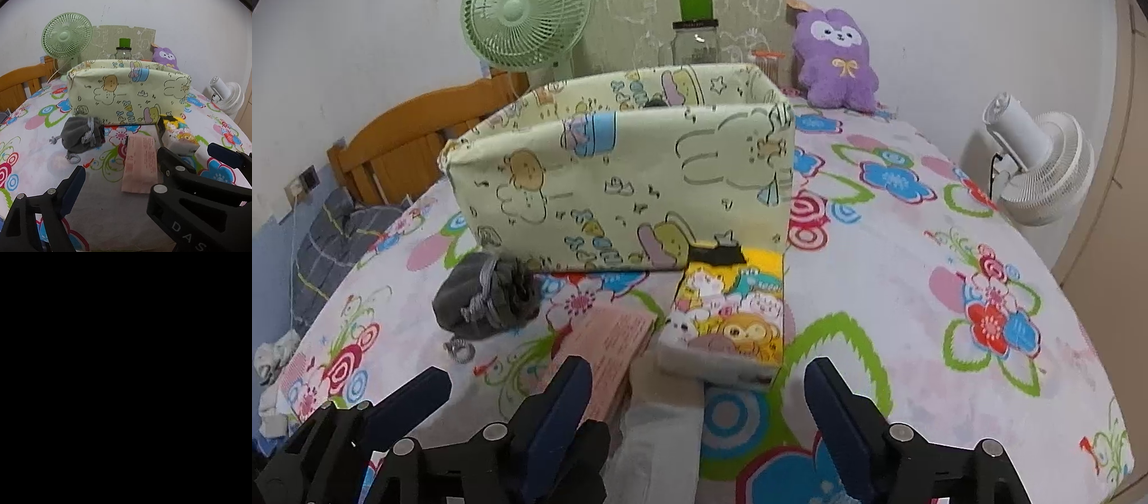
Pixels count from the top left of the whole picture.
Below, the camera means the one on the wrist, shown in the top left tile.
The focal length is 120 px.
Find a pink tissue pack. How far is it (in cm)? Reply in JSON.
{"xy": [141, 165], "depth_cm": 13.7}
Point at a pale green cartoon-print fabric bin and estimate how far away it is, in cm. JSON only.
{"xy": [128, 95], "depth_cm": 16.7}
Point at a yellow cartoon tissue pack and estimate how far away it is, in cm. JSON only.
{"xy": [179, 137], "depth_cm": 15.1}
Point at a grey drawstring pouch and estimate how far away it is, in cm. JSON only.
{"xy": [81, 136], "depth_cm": 14.2}
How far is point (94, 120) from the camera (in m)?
0.15
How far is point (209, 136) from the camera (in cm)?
20.0
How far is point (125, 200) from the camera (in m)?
0.11
